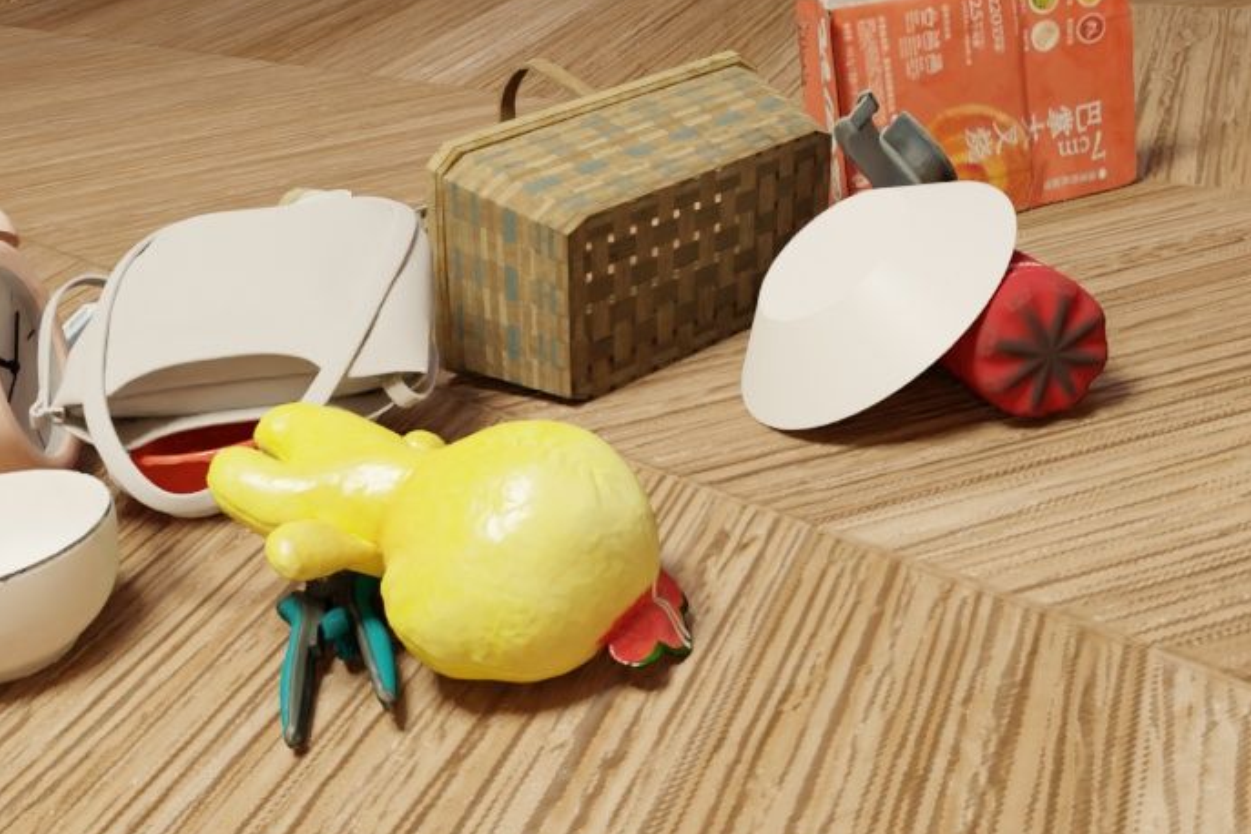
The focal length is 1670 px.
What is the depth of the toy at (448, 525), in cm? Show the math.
Edges: (211, 495), (659, 528)
Actual size ≈ 18.6 cm
Size in the image = √((659 - 211)² + (528 - 495)²) = 449 px
Distance = focal length × actual size / size in the image = 1670 × 18.6 / 449 = 69.2 cm
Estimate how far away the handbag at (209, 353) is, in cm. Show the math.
Edges: (38, 420), (420, 212)
Actual size ≈ 21.6 cm
Size in the image = √((420 - 38)² + (420 - 212)²) = 435 px
Distance = focal length × actual size / size in the image = 1670 × 21.6 / 435 = 82.9 cm
